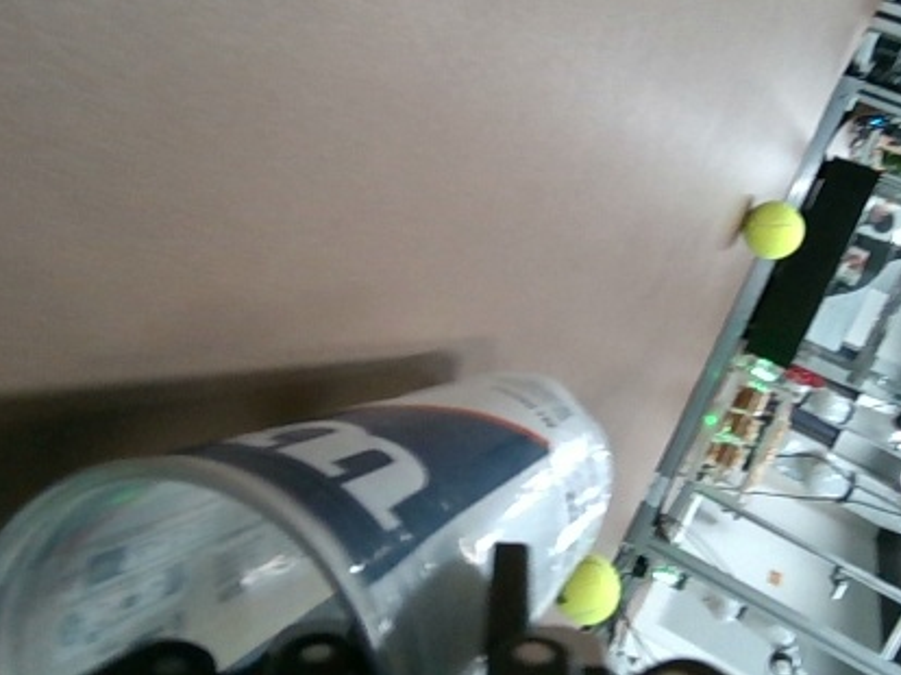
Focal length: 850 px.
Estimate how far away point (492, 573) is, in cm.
14.5
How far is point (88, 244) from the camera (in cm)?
13.4
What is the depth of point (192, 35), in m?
0.135
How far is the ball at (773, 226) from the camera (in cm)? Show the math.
True size ≈ 6.6 cm
Edge pixels: (773, 201), (773, 258)
Apparent size = 258 - 201 = 57 px
Depth = focal length * true size / apparent size = 850 * 6.6 / 57 = 98.4 cm
